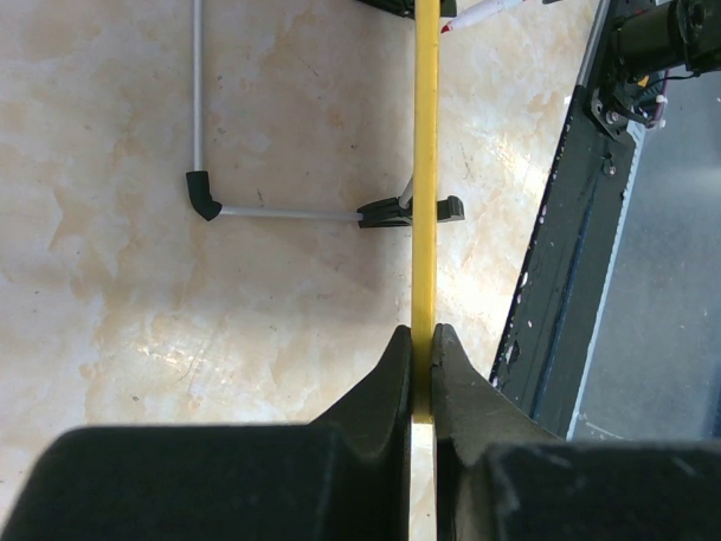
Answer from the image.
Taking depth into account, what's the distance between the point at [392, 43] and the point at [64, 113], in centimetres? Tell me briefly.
The distance separating the point at [392, 43] and the point at [64, 113] is roughly 20.4 cm.
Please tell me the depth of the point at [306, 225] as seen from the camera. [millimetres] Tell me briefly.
The point at [306, 225] has a depth from the camera of 314 mm.
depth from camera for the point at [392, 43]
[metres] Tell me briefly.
The distance between the lens and the point at [392, 43] is 0.350 m.
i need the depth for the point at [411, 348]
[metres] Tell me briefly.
The depth of the point at [411, 348] is 0.120 m.
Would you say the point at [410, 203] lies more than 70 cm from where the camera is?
no
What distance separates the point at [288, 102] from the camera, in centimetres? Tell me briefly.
Measured from the camera, the point at [288, 102] is 30.7 cm away.
